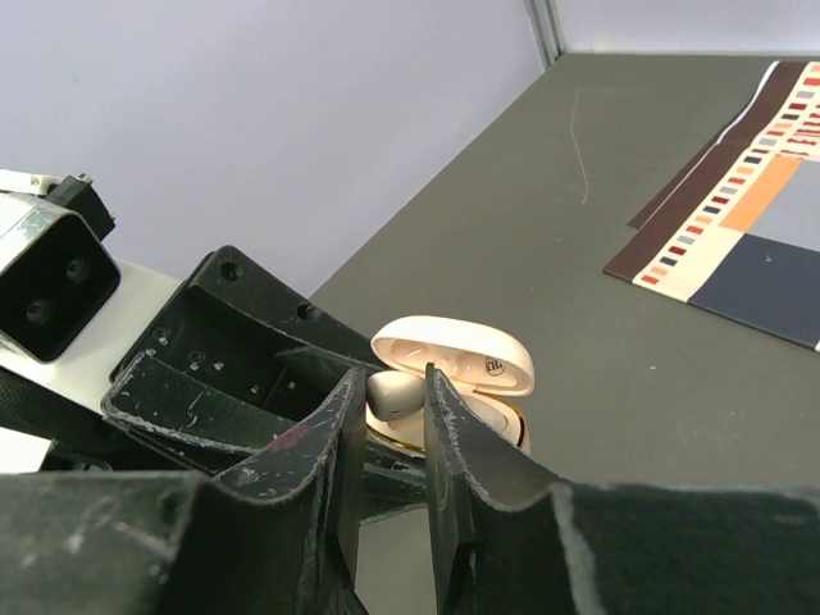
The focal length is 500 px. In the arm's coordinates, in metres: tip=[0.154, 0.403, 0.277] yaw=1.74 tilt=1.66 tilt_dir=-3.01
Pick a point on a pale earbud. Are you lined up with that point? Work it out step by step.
Pale earbud: at (393, 391)
Spot straight below the gripper: (575, 611)
Error right in the picture ≈ -0.001 m
Error up in the picture ≈ -0.003 m
Picture right, in the arm's axes = (cos(yaw), sin(yaw)) = (cos(1.74), sin(1.74)) = (-0.168, 0.986)
Picture up, in the arm's axes = (-sin(yaw), cos(yaw)) = (-0.986, -0.168)
Move = error right · picture right + error up · picture up = -0.001 · (-0.168, 0.986) + (-0.003) · (-0.986, -0.168) = (0.003, 0.000) m
Target = tip + move = (0.154, 0.403) + (0.003, 0.000) = (0.157, 0.403) m
Distance to move = √(0.003² + 0.000²) = 0.003 m
Lined up (within 0.02 m)? 0.003 < 0.02, so yes
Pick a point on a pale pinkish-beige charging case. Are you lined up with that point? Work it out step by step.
Pale pinkish-beige charging case: at (488, 365)
Spot straight below the gripper: (575, 611)
Error right in the picture ≈ 0.026 m, after correcting for the viewing angle (in raw pixels, the point is left of the landing spot)
Error up in the picture ≈ 0.003 m
Picture right, in the arm's axes = (cos(yaw), sin(yaw)) = (cos(1.74), sin(1.74)) = (-0.168, 0.986)
Picture up, in the arm's axes = (-sin(yaw), cos(yaw)) = (-0.986, -0.168)
Move = error right · picture right + error up · picture up = 0.026 · (-0.168, 0.986) + 0.003 · (-0.986, -0.168) = (-0.007, 0.025) m
Target = tip + move = (0.154, 0.403) + (-0.007, 0.025) = (0.147, 0.428) m
Distance to move = √((-0.007)² + 0.025²) = 0.026 m
Lined up (within 0.02 m)? 0.026 ≥ 0.02, so no
